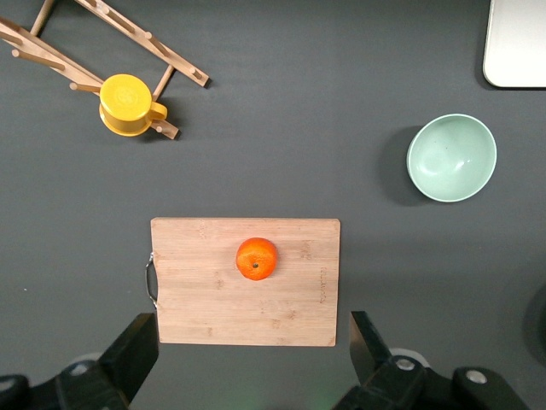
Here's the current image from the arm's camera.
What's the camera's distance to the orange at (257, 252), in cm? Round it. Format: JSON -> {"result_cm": 54}
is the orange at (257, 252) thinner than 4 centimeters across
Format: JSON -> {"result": false}
